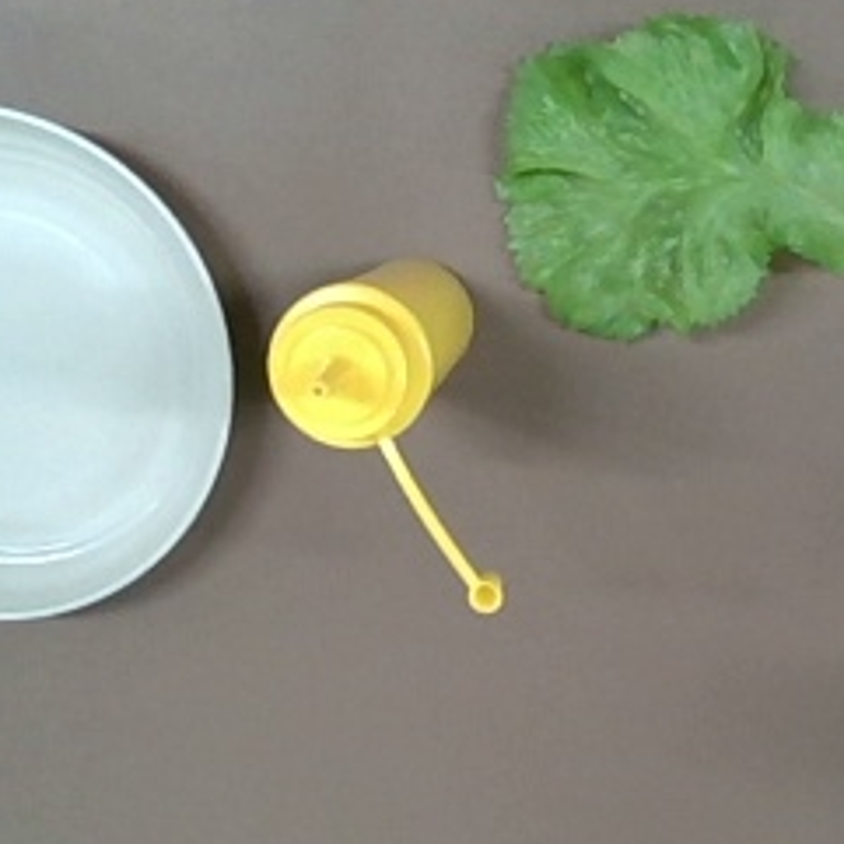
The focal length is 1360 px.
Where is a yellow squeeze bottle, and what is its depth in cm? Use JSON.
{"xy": [365, 348], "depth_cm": 37.7}
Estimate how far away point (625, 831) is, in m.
0.571
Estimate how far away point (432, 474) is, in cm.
54.1
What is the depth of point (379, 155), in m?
0.514
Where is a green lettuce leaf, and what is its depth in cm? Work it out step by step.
Position in the image: (663, 159)
Endpoints: (675, 18), (738, 313)
Apparent size = sqrt((738 - 675)^2 + (313 - 18)^2) = 302 px
Actual size ≈ 10.7 cm
Depth = focal length * actual size / apparent size = 1360 * 10.7 / 302 = 48.2 cm
